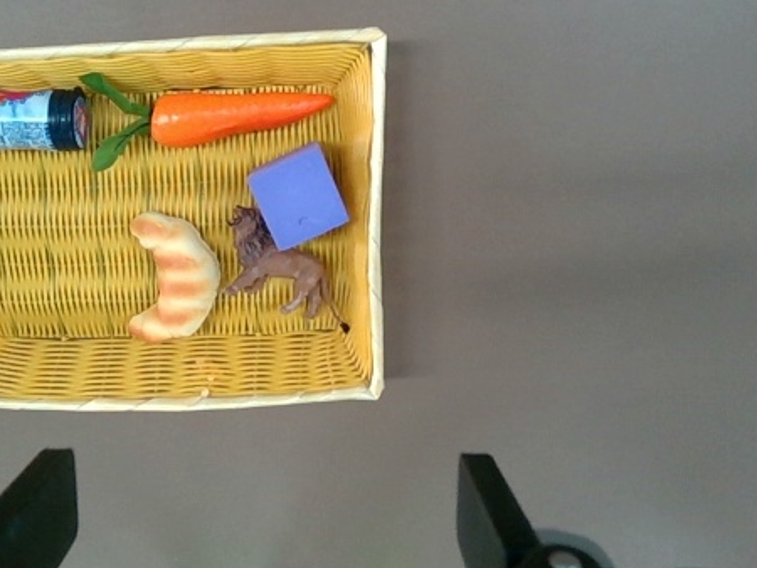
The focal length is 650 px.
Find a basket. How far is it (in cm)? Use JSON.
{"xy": [22, 269], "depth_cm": 57.4}
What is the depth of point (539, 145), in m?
0.54
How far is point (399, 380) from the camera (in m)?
0.60
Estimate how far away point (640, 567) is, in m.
0.65
